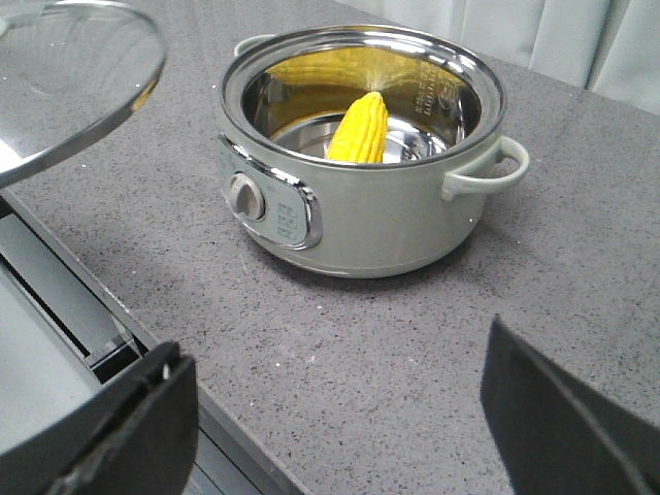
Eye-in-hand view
Query: Depth check: which is nearer the camera, the spot at column 526, row 77 or the spot at column 209, row 257?
Result: spot at column 209, row 257
Query: Distance from the spot at column 271, row 456 to the spot at column 347, row 235 in centimetres? Leave out the unit.
Result: 16.2
Query: Find which of the spot at column 486, row 205 and the spot at column 347, row 235 lies farther from the camera.
Result: spot at column 486, row 205
